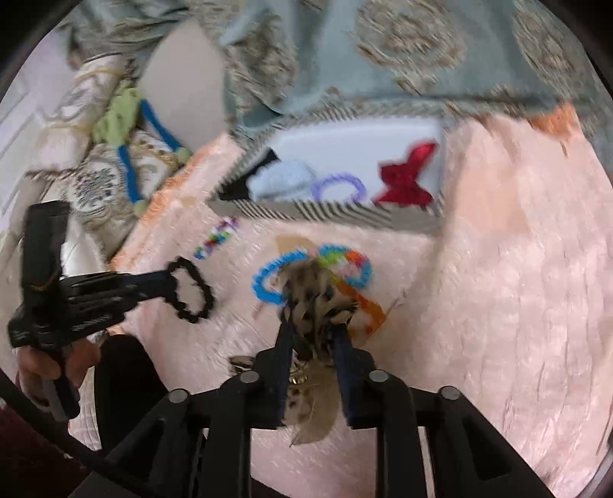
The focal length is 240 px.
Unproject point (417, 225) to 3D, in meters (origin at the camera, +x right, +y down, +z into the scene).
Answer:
(0.096, -0.041, 0.191)

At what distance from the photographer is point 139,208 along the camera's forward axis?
1.902 ft

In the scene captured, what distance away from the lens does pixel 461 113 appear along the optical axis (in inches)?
9.76

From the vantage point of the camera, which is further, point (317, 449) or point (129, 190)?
point (129, 190)

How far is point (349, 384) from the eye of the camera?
7.7cm

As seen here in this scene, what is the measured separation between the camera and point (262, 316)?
8.77 inches

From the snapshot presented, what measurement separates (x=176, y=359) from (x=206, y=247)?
0.545 feet

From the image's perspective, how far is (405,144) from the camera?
0.28m

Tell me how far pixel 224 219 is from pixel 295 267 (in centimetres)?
26.2

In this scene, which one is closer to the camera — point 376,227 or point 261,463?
point 261,463

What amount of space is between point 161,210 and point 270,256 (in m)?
0.44

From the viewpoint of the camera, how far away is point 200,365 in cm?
22.0

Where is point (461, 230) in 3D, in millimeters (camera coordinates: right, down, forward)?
(133, -36, 174)

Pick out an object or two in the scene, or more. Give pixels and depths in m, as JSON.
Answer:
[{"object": "leopard bow", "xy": [322, 299], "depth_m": 0.123}]

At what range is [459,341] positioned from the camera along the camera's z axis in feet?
0.46

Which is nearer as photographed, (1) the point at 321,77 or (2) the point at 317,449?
(2) the point at 317,449

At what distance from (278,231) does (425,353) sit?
21.1 cm

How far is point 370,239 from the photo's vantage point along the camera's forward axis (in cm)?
22.4
